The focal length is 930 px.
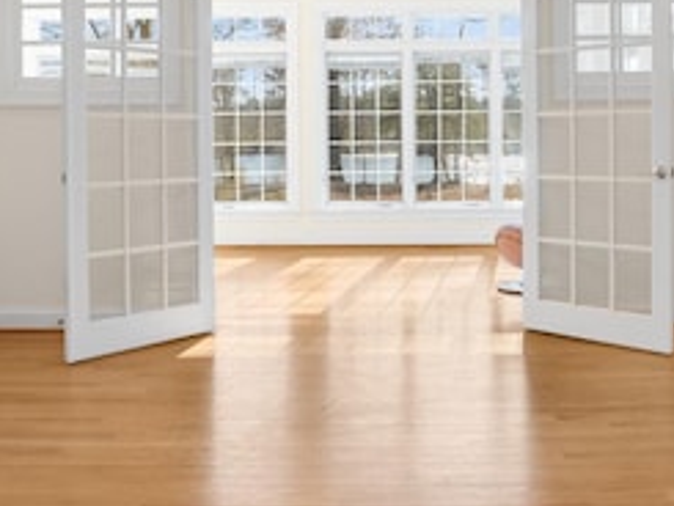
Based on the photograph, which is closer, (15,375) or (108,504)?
(108,504)

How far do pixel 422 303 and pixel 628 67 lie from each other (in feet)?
7.07

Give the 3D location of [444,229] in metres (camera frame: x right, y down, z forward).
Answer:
(1.06, -0.25, 9.15)

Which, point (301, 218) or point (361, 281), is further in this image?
point (301, 218)

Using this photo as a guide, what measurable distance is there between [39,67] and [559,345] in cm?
336

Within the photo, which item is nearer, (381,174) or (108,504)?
(108,504)

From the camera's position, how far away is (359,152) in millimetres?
9324

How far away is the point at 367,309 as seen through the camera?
20.0 ft

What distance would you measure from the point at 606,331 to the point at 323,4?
530 centimetres

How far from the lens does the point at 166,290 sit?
5.23m

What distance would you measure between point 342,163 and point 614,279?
15.6ft

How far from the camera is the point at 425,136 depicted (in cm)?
926

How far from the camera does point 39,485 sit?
3.21 m

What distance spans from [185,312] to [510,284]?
98.1 inches

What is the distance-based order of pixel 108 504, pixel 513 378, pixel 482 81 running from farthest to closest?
pixel 482 81, pixel 513 378, pixel 108 504

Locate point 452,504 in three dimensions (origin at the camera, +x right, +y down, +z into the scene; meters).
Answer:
(0.36, 0.75, 2.94)

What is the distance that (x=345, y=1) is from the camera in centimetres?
910

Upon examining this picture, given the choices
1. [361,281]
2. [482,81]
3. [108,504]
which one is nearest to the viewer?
[108,504]

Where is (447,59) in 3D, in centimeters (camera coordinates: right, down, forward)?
(111, -195, 916)

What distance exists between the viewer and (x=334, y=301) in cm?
641

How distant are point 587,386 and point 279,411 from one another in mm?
1361

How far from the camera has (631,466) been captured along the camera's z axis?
10.6ft

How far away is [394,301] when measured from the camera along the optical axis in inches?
251
